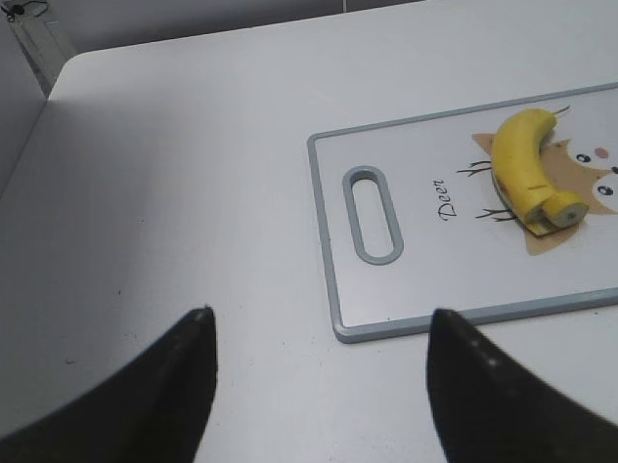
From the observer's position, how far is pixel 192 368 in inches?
3.99

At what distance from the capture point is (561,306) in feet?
1.141

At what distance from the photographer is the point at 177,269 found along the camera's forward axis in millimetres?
405

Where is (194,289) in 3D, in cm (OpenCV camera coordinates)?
(-9.3, 4.7, 39.1)

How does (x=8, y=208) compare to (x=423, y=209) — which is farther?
(x=8, y=208)

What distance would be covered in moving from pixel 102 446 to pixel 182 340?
0.112 feet

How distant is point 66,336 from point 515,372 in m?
0.371

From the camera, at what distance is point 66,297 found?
0.399m

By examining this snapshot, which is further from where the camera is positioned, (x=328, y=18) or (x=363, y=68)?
(x=328, y=18)

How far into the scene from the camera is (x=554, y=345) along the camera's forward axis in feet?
1.101

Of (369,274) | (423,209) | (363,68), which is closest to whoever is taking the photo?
(369,274)

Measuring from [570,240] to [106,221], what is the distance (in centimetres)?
39.7

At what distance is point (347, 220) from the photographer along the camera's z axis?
1.354 feet

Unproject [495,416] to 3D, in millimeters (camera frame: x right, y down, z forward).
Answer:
(31, 30, 80)

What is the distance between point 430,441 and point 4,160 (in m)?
0.470

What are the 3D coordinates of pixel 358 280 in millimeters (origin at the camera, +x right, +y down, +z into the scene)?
(39, 38, 375)

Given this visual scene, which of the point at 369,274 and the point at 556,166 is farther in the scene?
the point at 556,166

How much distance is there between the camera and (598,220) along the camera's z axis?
0.384m

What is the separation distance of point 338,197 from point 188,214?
139 mm

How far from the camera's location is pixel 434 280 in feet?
1.208

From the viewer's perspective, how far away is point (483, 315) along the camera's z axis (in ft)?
1.141

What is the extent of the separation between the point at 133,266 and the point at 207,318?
0.325m

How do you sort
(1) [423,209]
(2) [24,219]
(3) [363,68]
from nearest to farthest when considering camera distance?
(1) [423,209]
(2) [24,219]
(3) [363,68]
